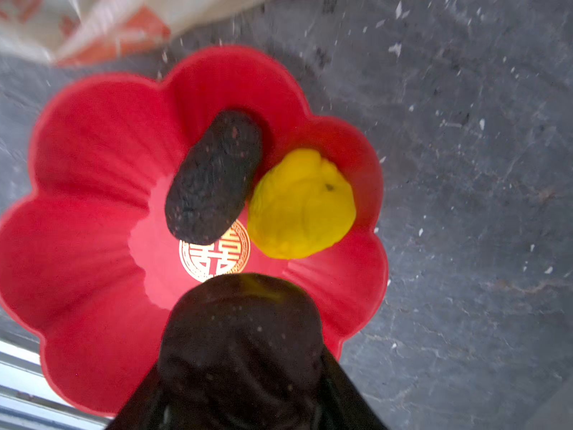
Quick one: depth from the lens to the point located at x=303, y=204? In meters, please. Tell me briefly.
Maybe 0.139 meters.
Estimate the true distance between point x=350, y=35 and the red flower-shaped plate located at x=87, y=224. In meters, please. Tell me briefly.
Roughly 0.233 meters.
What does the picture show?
A red flower-shaped dish on a dark grey surface holds a yellow lump and a black oblong lump, with a dark rounded shape at the bottom edge and part of a plastic bag at the top.
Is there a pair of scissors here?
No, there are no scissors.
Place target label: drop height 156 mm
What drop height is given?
156 mm
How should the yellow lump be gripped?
Gently, from its sides
